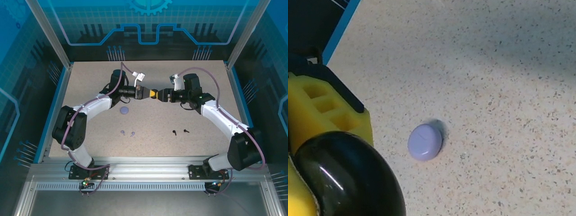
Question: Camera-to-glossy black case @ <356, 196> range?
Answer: 85 mm.

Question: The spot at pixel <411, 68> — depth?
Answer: 469 mm.

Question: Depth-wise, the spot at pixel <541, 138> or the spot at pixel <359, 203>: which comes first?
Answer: The spot at pixel <359, 203>.

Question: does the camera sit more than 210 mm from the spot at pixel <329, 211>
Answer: No.

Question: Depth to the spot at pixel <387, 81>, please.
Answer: 496 mm.

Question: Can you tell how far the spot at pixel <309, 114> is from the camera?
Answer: 121 mm.

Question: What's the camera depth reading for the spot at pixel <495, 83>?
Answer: 355 mm.

